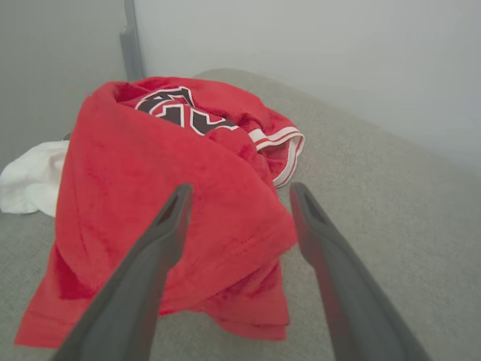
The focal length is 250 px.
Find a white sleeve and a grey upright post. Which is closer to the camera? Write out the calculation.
White sleeve: at (29, 181), depth: about 19.1 cm
Grey upright post: at (130, 44), depth: about 61.8 cm
Comparison: 19.1 < 61.8
Closer to the camera: white sleeve
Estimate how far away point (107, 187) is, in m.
0.174
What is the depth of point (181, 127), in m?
0.174
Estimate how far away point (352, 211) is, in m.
0.239
